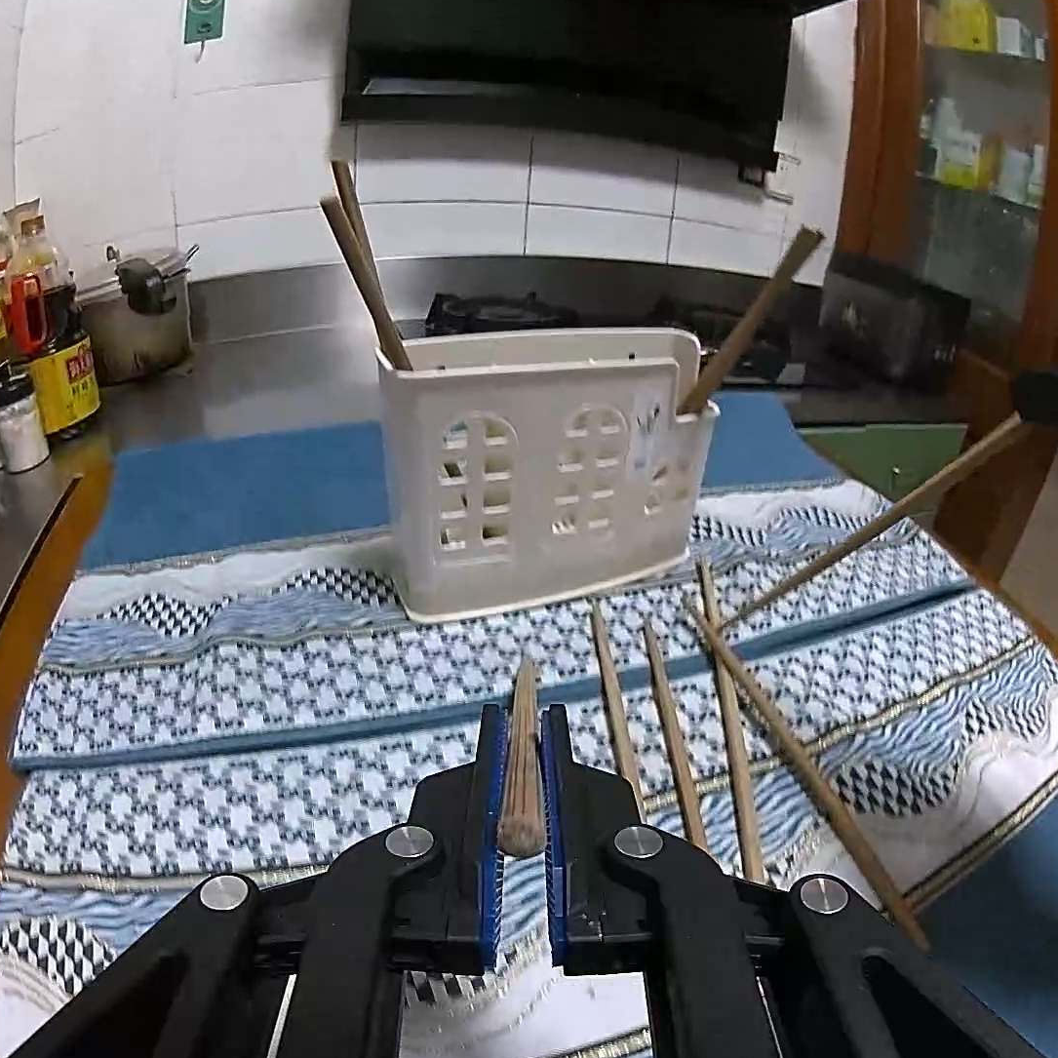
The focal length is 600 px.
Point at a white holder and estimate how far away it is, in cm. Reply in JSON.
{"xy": [538, 486], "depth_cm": 30.6}
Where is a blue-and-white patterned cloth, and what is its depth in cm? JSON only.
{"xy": [286, 682], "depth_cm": 28.6}
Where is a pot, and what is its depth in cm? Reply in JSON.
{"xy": [140, 320], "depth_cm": 68.4}
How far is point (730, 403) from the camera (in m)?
0.60
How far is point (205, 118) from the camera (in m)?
0.69
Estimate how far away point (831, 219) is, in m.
1.20
